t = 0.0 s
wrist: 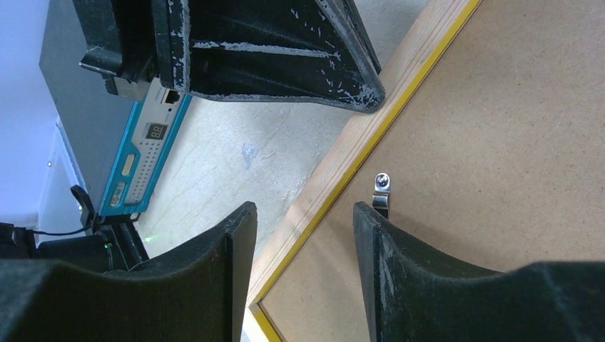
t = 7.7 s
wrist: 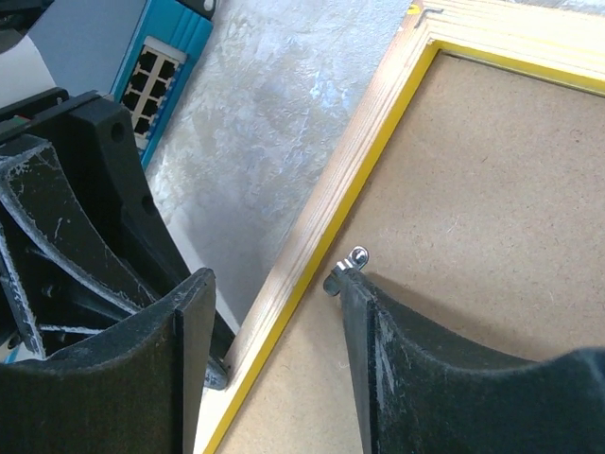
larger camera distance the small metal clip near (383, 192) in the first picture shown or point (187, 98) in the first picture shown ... point (187, 98) in the first picture shown
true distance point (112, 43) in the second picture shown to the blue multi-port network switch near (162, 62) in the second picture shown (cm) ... 3.8
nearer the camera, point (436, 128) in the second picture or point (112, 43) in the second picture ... point (436, 128) in the second picture
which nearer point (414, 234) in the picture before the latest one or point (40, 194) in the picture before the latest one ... point (414, 234) in the picture before the latest one
